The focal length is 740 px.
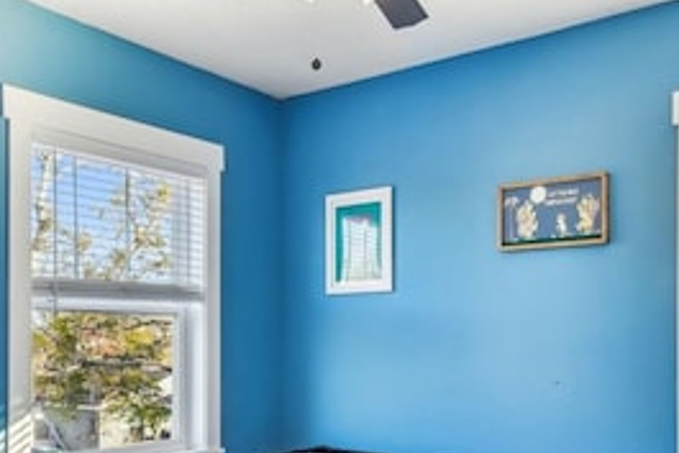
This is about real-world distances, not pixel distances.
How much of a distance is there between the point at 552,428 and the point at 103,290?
2.16 meters

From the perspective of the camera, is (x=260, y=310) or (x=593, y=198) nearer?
(x=593, y=198)

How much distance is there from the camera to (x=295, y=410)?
4247mm

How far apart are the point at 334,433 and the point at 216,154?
5.33ft

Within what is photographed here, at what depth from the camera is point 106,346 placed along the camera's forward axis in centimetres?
361

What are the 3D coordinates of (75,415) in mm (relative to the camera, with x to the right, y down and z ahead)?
(-1174, 874, 3434)

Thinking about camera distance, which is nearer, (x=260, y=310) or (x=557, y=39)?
(x=557, y=39)

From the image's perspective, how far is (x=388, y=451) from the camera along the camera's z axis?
12.5 ft

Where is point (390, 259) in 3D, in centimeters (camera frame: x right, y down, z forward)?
(28, 19, 389)

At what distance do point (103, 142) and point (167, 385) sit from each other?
122 centimetres

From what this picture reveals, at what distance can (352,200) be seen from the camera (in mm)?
4103

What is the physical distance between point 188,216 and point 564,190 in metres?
1.92

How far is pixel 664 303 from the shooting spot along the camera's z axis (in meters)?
2.93

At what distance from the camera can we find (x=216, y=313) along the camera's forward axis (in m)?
3.97

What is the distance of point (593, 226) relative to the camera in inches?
125

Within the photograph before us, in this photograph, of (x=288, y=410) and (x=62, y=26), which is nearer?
(x=62, y=26)

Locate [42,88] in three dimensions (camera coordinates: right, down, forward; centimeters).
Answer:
(-124, -56, 347)

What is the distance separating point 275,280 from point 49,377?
4.58 feet

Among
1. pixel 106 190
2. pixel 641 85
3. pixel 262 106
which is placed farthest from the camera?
pixel 262 106

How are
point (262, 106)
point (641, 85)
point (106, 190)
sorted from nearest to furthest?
point (641, 85), point (106, 190), point (262, 106)

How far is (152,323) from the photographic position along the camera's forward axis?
3.80m

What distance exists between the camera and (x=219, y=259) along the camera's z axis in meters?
4.05

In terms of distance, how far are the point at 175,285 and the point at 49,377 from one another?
29.8 inches
